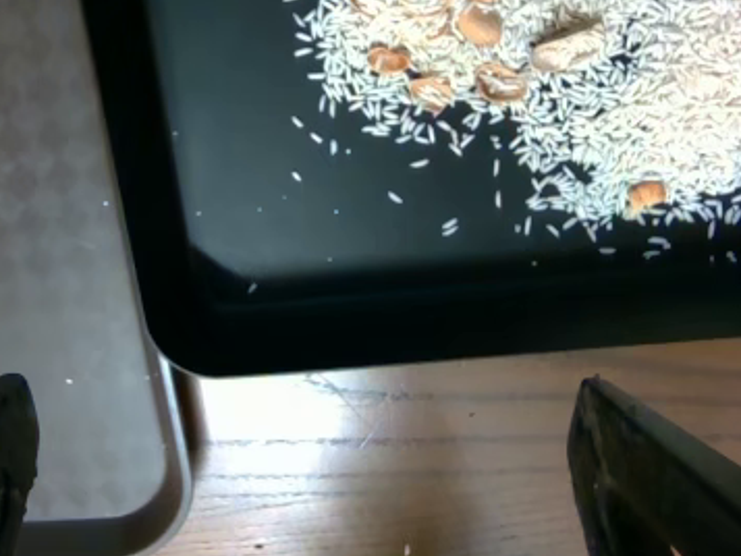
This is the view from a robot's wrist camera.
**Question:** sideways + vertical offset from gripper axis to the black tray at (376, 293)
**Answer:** To line the gripper up with the black tray at (376, 293) in its own frame, it should move 3.2cm to the right and 8.2cm down.

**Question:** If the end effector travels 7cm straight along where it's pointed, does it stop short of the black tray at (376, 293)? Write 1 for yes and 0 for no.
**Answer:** 1

